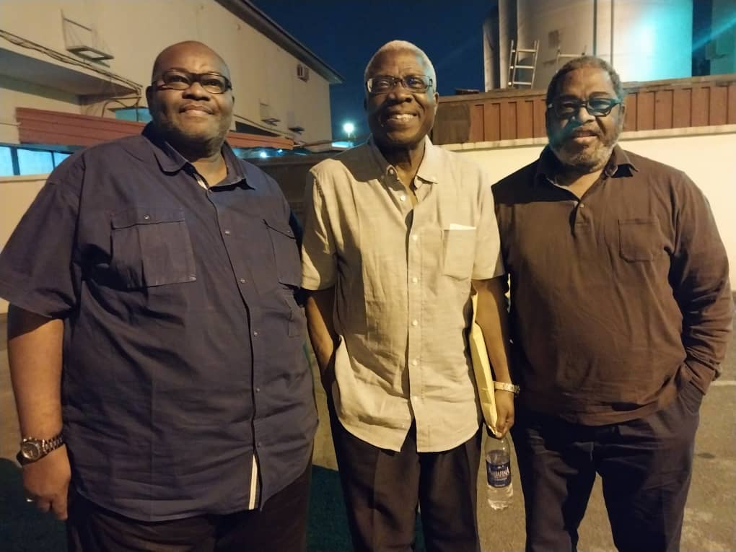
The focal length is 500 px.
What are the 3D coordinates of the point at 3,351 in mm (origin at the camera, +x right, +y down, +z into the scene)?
(-4908, 1010, 6727)

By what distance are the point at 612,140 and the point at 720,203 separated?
9.30m

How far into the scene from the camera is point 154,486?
5.20ft

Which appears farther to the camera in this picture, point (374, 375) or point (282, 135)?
point (282, 135)

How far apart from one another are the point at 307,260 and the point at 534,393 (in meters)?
1.10

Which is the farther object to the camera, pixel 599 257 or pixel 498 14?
pixel 498 14

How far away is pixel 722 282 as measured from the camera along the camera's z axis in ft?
6.66

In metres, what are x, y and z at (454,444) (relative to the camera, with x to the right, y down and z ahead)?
(0.35, 0.69, 2.04)

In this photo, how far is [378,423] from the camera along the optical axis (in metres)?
2.01

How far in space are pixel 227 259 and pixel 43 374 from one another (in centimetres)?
66

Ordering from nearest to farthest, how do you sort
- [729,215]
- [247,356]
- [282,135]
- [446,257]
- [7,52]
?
[247,356], [446,257], [729,215], [7,52], [282,135]

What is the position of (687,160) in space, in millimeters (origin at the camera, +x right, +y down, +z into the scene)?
(5988, -2165, 9375)

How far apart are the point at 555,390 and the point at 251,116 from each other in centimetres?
2214

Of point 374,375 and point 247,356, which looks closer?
point 247,356

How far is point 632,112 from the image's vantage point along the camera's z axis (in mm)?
10164

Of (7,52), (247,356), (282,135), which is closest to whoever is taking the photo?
(247,356)

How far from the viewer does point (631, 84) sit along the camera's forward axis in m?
10.4

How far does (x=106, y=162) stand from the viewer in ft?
5.39

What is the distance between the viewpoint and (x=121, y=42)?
15070mm

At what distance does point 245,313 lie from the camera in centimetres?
169

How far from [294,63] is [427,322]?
90.1ft

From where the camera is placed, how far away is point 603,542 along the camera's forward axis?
105 inches

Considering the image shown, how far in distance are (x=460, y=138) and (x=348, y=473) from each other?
31.1ft
